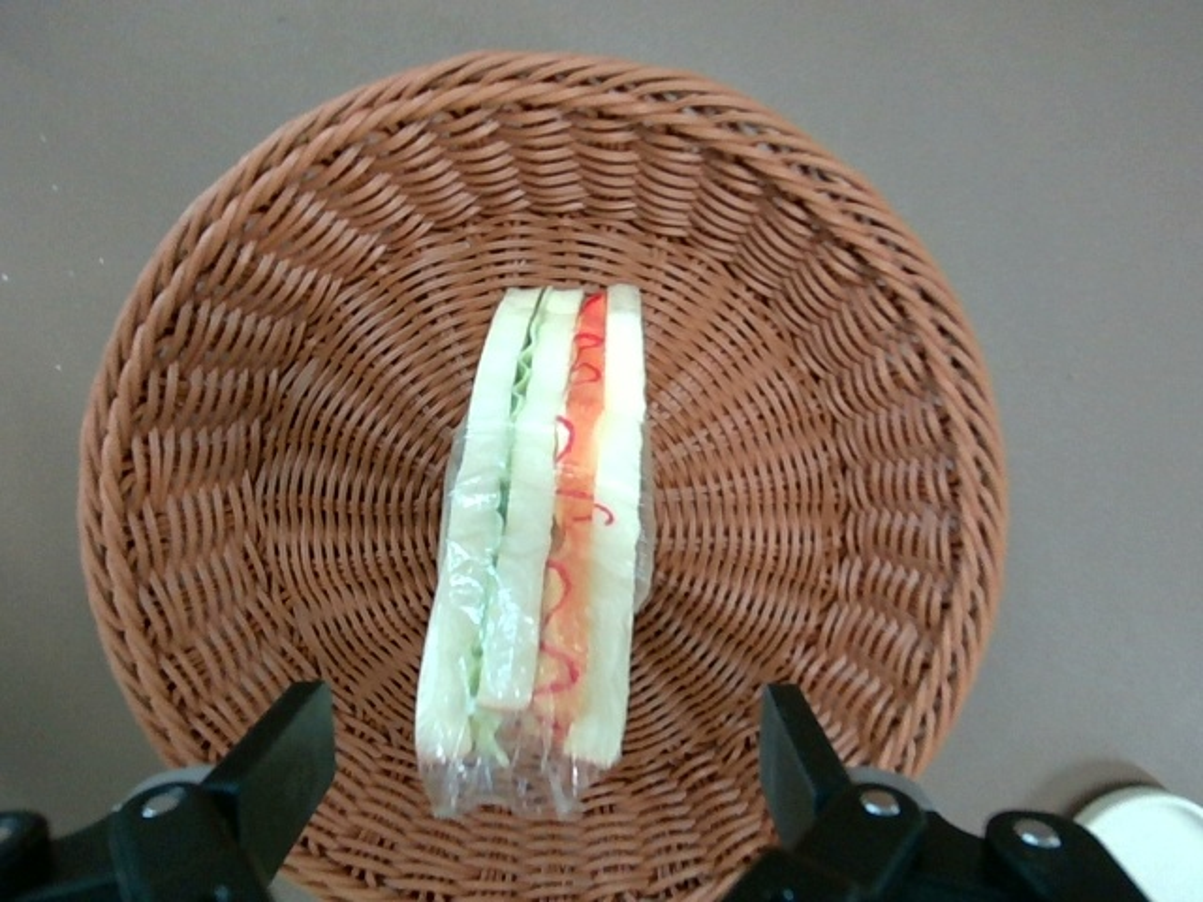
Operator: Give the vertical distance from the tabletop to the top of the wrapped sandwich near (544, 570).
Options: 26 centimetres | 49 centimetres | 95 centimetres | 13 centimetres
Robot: 13 centimetres
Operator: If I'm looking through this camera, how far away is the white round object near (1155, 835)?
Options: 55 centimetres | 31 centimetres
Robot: 31 centimetres
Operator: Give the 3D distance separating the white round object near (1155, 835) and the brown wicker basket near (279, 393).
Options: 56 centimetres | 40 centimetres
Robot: 40 centimetres
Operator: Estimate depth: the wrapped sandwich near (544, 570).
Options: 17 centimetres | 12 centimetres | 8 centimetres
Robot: 17 centimetres
